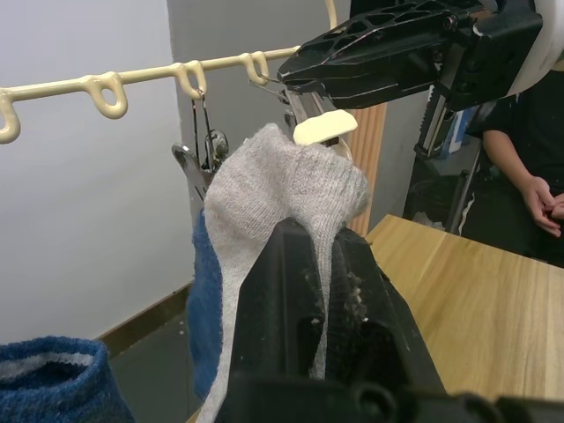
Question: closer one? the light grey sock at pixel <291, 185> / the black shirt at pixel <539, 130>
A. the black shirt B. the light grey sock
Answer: B

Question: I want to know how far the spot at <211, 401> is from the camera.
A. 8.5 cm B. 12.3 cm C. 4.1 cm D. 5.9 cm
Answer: A

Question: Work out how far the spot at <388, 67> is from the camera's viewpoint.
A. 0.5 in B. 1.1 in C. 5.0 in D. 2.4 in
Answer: C

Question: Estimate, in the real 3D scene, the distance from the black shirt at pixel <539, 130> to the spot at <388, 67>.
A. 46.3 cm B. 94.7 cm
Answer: B

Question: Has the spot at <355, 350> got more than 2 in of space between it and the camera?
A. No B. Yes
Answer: B

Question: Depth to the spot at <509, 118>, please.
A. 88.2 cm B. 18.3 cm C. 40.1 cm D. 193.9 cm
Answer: A

